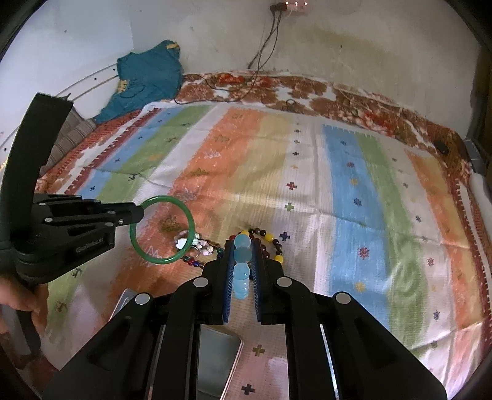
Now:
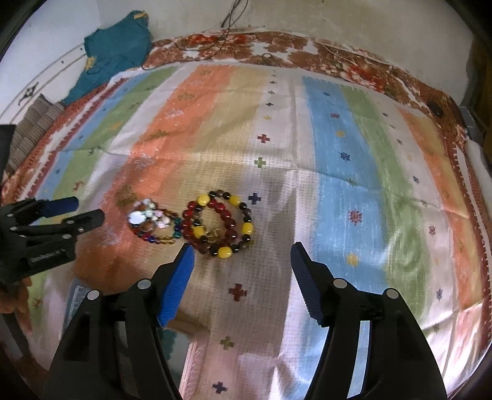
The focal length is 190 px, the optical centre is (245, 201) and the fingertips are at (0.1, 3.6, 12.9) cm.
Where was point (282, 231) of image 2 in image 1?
[306, 263]
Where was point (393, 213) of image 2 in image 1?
[395, 248]
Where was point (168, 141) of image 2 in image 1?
[208, 180]
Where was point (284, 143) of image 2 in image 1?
[308, 190]
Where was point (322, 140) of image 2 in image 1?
[339, 188]
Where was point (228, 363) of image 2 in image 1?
[258, 367]
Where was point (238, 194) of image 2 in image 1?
[271, 232]
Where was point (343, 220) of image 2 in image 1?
[354, 255]
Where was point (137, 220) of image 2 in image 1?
[183, 246]
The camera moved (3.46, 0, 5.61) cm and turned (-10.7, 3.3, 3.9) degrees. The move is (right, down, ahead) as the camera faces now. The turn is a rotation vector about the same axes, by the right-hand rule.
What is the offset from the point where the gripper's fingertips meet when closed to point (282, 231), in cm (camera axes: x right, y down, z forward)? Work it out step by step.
Same point in image 1: (306, 263)
Lens distortion: too large to triangulate
Depth by eye ≈ 21.7 cm
Right of the camera ≈ 4.3 cm
Down from the camera ≈ 3.6 cm
Offset = (right, down, depth) − fingertips = (4.3, 3.6, 21.7) − (0.1, 3.6, 12.9) = (4.2, 0.0, 8.8) cm
Between the fingers? no
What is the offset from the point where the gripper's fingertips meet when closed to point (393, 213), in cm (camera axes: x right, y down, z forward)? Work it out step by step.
Same point in image 1: (395, 248)
Lens distortion: too large to triangulate
Depth by eye ≈ 22.8 cm
Right of the camera ≈ 23.0 cm
Down from the camera ≈ 1.8 cm
Offset = (right, down, depth) − fingertips = (23.0, 1.8, 22.8) − (0.1, 3.6, 12.9) = (22.9, -1.8, 9.9) cm
Between the fingers? no
